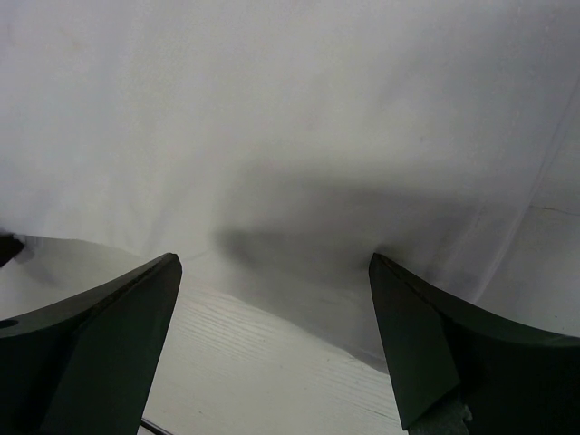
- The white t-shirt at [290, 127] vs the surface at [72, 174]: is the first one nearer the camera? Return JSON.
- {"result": true}
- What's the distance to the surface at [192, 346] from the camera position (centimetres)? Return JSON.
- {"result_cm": 25.0}
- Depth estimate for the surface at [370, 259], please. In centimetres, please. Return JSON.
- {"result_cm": 14.8}
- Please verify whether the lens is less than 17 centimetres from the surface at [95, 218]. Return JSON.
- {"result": false}
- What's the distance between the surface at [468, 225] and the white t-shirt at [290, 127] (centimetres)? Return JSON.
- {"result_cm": 7.4}
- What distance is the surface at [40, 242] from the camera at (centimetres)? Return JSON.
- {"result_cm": 28.6}
